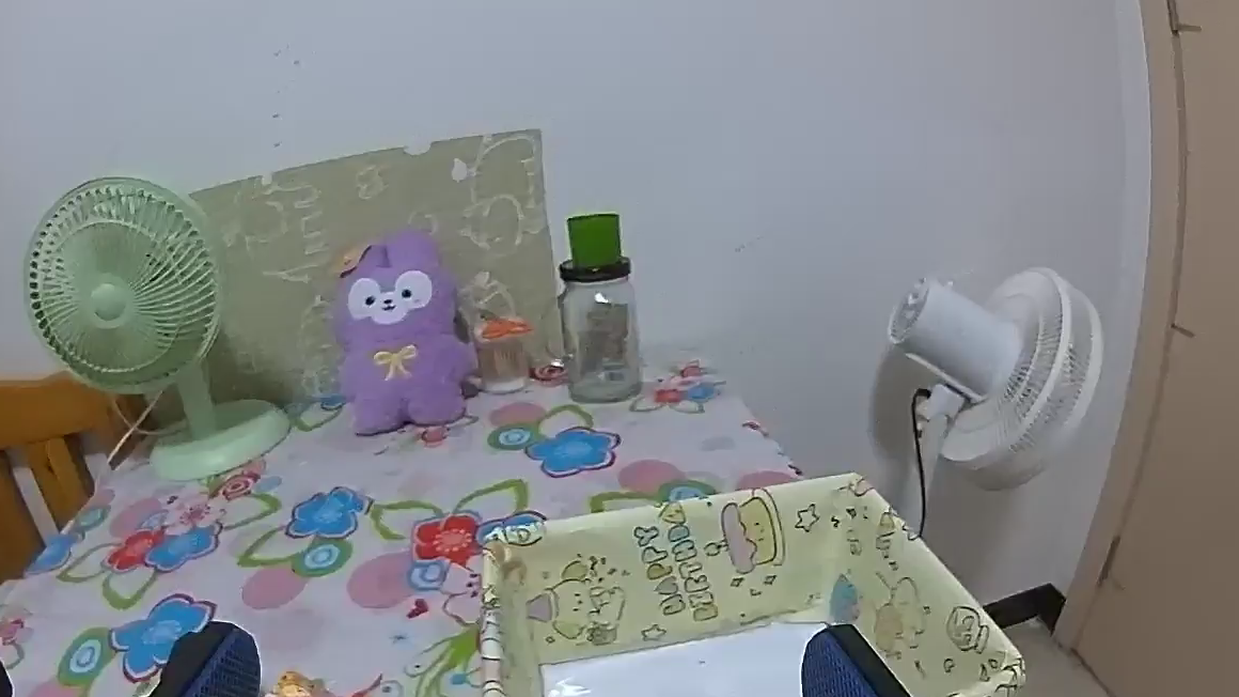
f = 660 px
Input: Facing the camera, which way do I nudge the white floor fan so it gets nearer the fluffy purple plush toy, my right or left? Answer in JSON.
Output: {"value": "right"}
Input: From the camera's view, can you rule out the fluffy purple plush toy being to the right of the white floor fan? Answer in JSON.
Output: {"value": "yes"}
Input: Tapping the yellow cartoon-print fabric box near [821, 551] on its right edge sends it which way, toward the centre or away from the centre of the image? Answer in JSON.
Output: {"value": "toward the centre"}
